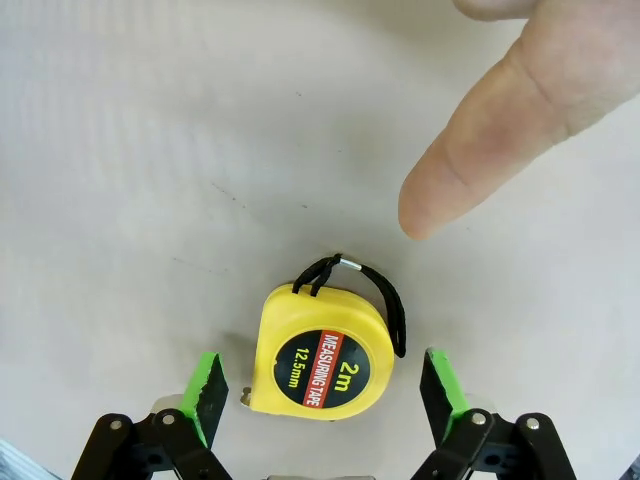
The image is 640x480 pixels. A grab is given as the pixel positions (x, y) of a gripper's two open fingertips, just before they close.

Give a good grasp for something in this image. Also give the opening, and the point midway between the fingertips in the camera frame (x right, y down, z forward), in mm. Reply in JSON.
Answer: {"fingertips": [[231, 348], [429, 329]], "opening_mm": 89, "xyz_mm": [4, 40, 156]}

